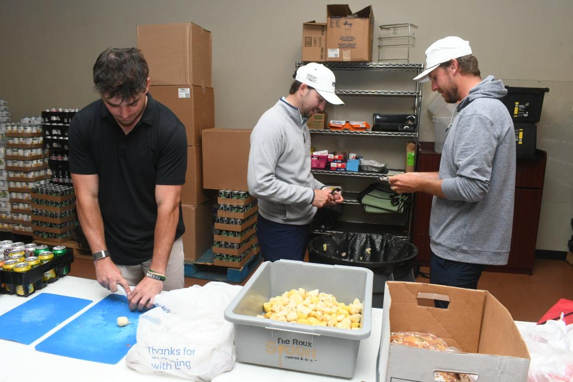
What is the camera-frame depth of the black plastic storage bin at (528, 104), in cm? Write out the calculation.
Opposite edges: (501, 100), (543, 100)
Physical size parallel to the image plane ≈ 33.0 cm
Apparent size = 543 − 501 = 42 px
Focal length ≈ 400 px
Depth = focal length × physical size / apparent size = 400 × 33.0 / 42 = 314.3 cm
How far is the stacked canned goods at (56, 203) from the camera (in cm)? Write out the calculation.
Opposite edges: (32, 203), (75, 202)
Physical size parallel to the image plane ≈ 37.7 cm
Apparent size = √((75 − 32)² + (203 − 202)²) = 43 px
Depth = focal length × physical size / apparent size = 400 × 37.7 / 43 = 350.7 cm
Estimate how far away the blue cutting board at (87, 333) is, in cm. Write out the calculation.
Opposite edges: (42, 352), (122, 296)
Physical size parallel to the image plane ≈ 28.9 cm
Apparent size = √((122 − 42)² + (352 − 296)²) = 98 px
Depth = focal length × physical size / apparent size = 400 × 28.9 / 98 = 118.0 cm
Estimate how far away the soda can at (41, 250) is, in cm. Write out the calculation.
Opposite edges: (34, 254), (50, 249)
Physical size parallel to the image plane ≈ 6.8 cm
Apparent size = √((50 − 34)² + (254 − 249)²) = 17 px
Depth = focal length × physical size / apparent size = 400 × 6.8 / 17 = 160.0 cm
